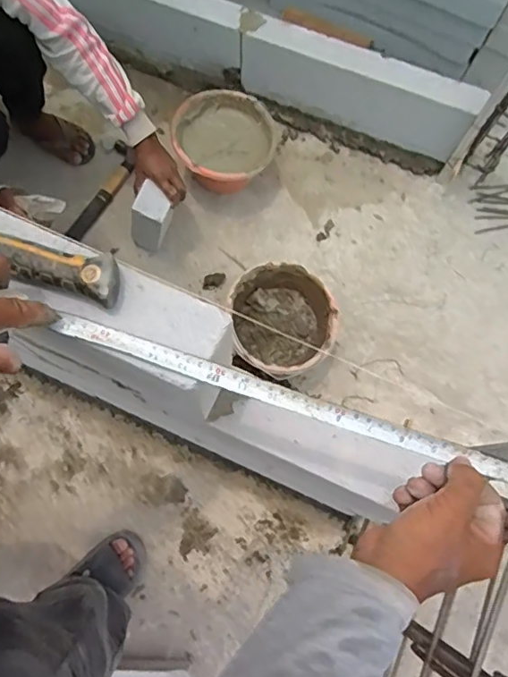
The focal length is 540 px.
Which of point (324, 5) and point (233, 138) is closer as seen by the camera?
point (233, 138)

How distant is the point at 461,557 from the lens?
375 mm

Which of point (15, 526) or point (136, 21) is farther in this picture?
point (136, 21)

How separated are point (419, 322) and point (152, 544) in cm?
81.8

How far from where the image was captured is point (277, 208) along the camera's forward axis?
1452 millimetres

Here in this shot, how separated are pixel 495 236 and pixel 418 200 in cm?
21.8

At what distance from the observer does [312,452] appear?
627 mm

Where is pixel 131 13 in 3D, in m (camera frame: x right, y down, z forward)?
(-0.319, -0.844, 1.364)

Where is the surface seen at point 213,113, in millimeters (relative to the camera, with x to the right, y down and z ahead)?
(-103, -572, 1349)

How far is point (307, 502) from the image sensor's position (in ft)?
4.016

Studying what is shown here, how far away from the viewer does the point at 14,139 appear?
1427 millimetres

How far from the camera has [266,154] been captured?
129.7cm

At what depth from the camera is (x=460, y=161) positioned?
1.359 meters

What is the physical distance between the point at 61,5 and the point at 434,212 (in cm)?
101.9

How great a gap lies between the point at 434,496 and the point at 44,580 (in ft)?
3.462

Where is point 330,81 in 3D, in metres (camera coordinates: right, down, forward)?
(0.195, -0.656, 1.364)

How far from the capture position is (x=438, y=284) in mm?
1401

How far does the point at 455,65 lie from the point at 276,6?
545 millimetres

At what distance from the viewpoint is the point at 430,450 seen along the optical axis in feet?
1.412

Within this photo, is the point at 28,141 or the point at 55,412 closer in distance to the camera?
the point at 55,412

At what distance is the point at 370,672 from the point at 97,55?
45.27 inches

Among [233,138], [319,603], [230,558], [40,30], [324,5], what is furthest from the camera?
[324,5]

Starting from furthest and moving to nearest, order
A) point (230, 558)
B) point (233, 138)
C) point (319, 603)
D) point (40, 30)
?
point (233, 138) > point (230, 558) > point (40, 30) > point (319, 603)
